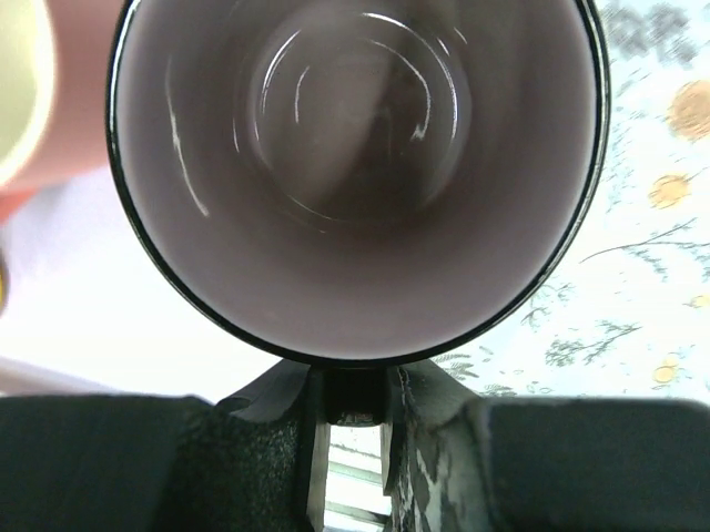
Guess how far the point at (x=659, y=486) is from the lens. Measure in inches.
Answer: 1.1
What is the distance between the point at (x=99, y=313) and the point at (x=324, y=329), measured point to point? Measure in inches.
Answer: 7.4
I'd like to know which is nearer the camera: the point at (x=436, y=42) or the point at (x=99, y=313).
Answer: point at (x=436, y=42)
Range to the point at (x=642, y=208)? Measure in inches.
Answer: 8.7
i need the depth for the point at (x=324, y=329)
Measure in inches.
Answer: 3.6
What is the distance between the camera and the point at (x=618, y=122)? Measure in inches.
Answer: 8.2
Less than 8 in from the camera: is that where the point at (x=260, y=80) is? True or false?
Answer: true
